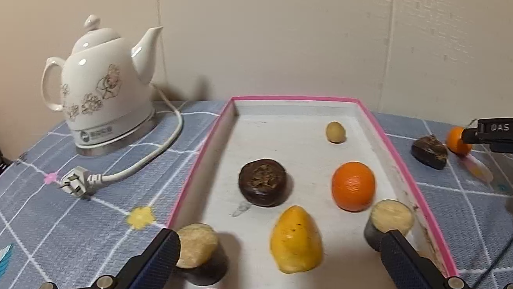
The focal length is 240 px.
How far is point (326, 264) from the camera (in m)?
0.154
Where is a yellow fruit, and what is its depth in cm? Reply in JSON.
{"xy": [296, 245], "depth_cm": 14.0}
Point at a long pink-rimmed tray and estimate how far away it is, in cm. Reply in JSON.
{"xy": [199, 177], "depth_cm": 20.8}
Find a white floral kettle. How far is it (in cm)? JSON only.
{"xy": [102, 98], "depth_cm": 23.7}
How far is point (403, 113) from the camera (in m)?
0.369
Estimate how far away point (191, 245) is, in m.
0.135
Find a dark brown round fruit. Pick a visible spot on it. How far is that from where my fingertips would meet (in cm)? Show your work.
Where the fingertips would meet: pixel (279, 222), depth ≈ 13.1 cm
Dark brown round fruit: pixel (263, 183), depth ≈ 19.2 cm
Ahead = object depth - fingertip depth = 19.2 - 13.1 = 6.1 cm
Right of the fingertips ≈ -1.3 cm
Down from the fingertips ≈ -1.6 cm
Straight-line distance = √(ahead² + right² + down²) = √(6.1² + (-1.3)² + (-1.6)²) = 6.4 cm
